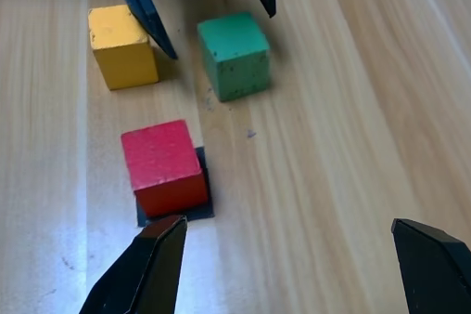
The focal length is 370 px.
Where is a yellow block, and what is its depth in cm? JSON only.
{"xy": [120, 45], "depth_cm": 24.8}
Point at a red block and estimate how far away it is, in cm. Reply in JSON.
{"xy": [168, 184], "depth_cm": 20.6}
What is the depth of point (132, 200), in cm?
23.9
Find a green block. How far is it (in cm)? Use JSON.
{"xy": [234, 45], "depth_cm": 25.0}
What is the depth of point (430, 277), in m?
0.10
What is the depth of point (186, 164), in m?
0.21
